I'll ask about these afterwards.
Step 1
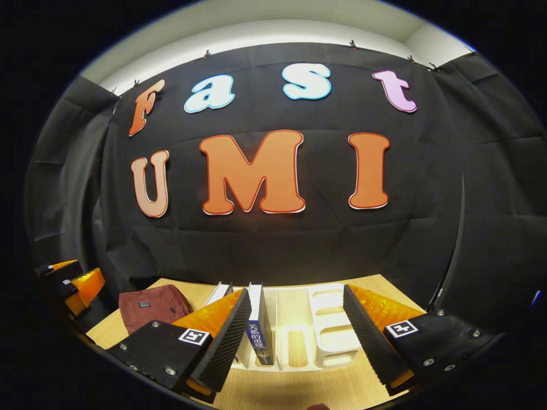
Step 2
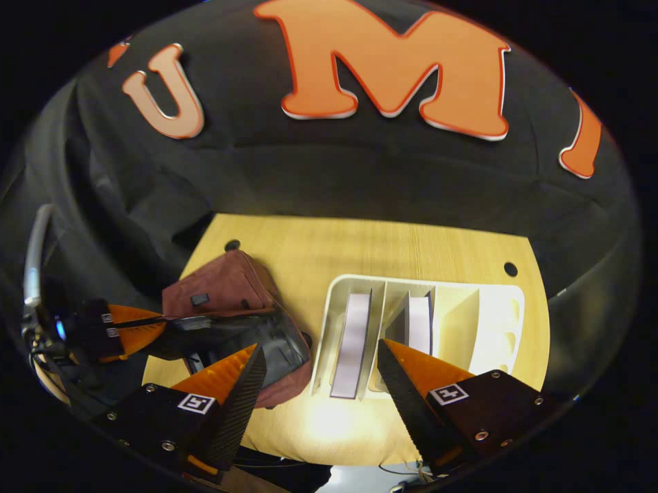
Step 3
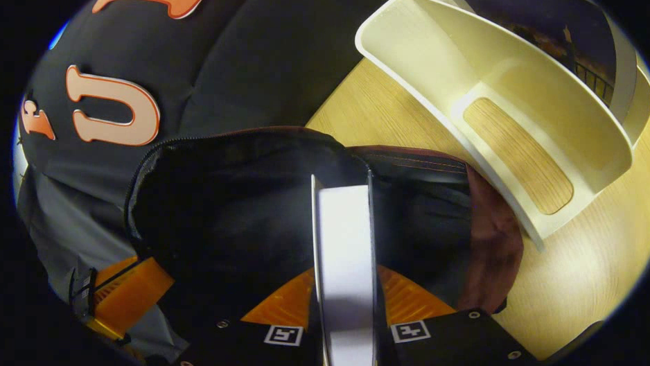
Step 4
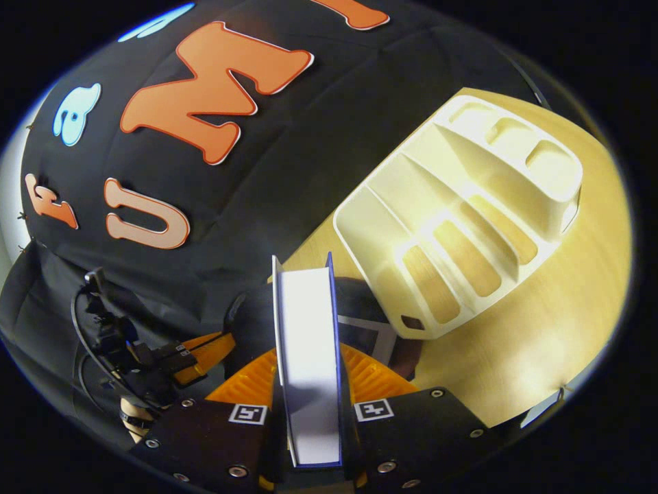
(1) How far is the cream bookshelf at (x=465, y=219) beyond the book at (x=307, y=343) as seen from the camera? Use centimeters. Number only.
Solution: 21
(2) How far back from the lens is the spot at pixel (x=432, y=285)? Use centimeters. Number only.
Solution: 35
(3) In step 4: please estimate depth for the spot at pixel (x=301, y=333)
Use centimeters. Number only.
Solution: 12
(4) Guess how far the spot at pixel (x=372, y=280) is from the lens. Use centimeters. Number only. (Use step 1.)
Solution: 70
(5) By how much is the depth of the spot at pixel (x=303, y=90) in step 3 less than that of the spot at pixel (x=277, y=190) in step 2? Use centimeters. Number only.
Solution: 8
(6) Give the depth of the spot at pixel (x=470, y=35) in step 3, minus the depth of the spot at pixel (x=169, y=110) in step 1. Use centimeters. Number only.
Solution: -45
